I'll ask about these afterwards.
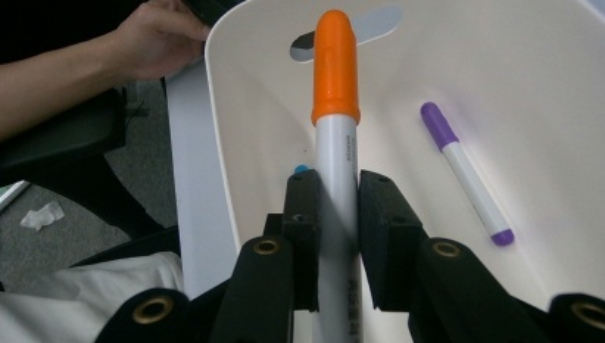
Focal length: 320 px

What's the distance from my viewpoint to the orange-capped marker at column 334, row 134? Roughly 10.6 cm from the viewpoint.
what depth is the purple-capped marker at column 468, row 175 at Depth: 25.1 cm.
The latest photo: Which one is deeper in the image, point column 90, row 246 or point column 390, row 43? Point column 90, row 246, it's more distant.
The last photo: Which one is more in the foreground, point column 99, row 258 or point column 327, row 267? Point column 327, row 267 is nearer.
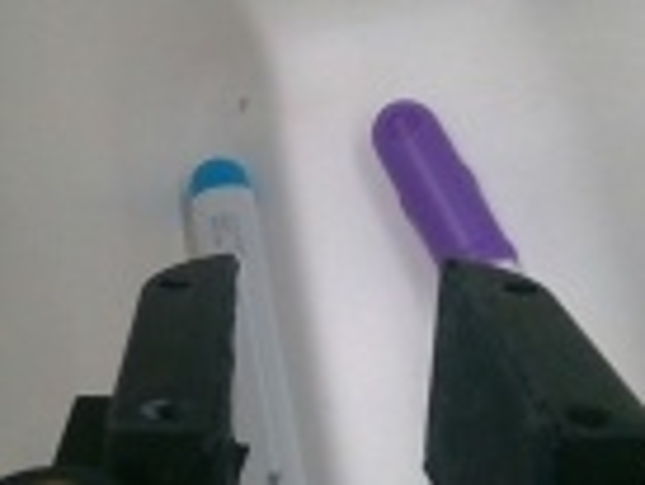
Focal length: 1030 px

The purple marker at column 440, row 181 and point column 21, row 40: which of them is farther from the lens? The purple marker at column 440, row 181, I'd say.
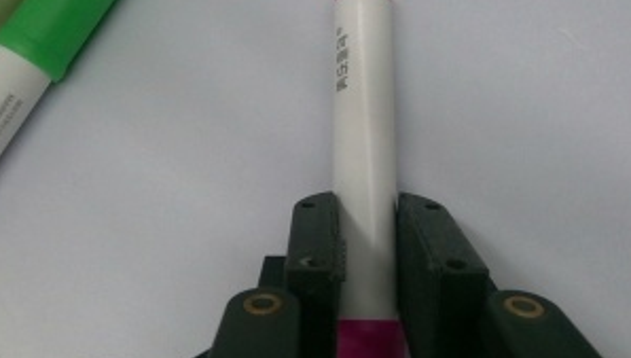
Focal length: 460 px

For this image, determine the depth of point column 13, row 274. It's roughly 11.4 cm from the lens.
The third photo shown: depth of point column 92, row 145 Somewhere near 12.3 cm.
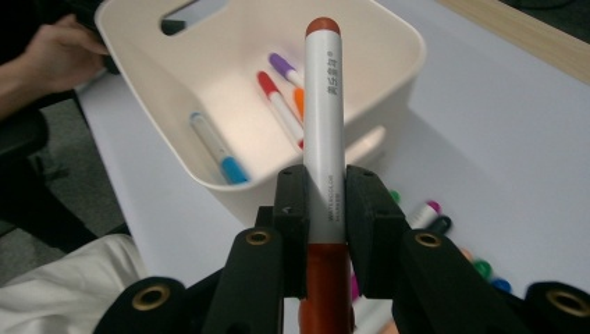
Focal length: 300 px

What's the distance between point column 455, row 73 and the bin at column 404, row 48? Looks like 19.3 cm.
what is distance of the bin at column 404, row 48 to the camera About 22.0 cm from the camera.
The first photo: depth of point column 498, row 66 21.7 cm or so.
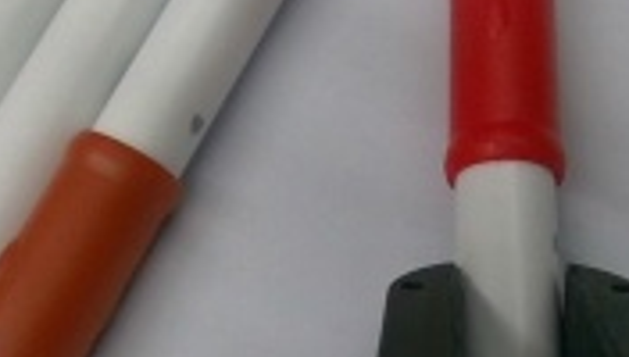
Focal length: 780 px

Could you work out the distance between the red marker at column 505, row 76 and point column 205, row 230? Roughly 5.7 cm in a straight line.
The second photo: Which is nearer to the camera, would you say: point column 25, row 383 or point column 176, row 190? Going with point column 25, row 383.
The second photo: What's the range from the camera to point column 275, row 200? 24.3 cm from the camera.
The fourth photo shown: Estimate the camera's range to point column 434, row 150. It's roughly 32.3 cm from the lens.
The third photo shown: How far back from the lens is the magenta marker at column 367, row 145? I'd estimate 9.3 cm.
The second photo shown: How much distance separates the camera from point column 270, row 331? Roughly 22.5 cm.
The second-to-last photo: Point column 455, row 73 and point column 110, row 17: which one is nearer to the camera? Point column 110, row 17 is nearer.
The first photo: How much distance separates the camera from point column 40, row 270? 106.0 cm.
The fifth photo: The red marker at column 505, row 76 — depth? Somewhere near 9.4 cm.
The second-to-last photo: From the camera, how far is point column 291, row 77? Around 37.6 cm.
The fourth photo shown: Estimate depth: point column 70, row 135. Roughly 137.9 cm.
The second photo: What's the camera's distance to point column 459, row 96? Depth: 25.1 cm.
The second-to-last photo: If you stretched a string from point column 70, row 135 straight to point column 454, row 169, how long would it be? About 161.0 cm apart.
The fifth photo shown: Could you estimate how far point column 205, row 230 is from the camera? Around 12.8 cm.
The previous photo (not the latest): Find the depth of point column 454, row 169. Somewhere near 31.0 cm.
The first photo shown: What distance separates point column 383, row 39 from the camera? Around 24.0 cm.
